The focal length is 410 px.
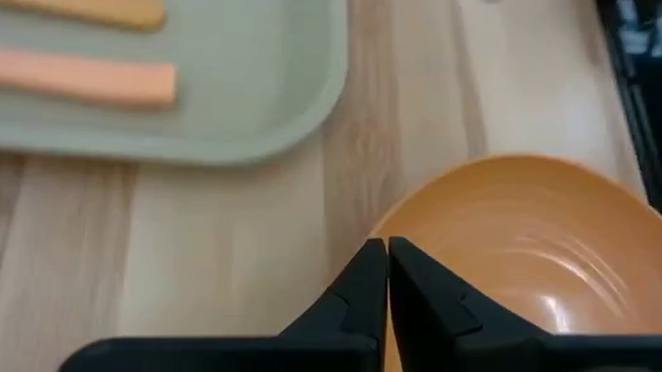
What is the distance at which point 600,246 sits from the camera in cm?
23.9

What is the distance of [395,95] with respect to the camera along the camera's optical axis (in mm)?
244

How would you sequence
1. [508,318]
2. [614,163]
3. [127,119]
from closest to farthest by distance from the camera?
[508,318]
[127,119]
[614,163]

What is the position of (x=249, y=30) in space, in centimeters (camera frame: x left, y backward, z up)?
(4.5, -22.9, 8.6)

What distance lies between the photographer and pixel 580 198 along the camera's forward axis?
0.764 feet

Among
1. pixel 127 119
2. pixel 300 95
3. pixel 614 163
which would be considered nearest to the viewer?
pixel 127 119

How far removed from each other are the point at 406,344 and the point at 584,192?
200mm

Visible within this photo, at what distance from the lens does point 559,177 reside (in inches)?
9.01

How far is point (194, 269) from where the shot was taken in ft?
0.607

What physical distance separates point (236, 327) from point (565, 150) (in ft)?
0.770

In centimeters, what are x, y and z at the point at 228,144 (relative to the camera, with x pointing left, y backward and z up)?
(4.6, -18.8, 1.9)

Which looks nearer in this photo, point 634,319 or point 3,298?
point 3,298

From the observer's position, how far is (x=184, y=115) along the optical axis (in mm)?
203

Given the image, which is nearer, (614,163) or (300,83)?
(300,83)

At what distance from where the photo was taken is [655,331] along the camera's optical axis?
22.3cm

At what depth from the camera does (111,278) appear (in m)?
0.175

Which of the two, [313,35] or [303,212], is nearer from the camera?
[303,212]

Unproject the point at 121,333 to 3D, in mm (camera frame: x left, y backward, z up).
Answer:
(86, -170, -60)

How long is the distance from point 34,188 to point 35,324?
0.183 feet

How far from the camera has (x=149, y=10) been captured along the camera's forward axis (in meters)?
0.207

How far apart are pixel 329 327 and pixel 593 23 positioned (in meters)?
0.368

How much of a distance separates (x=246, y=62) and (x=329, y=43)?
1.82 inches

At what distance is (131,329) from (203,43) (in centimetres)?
14.4
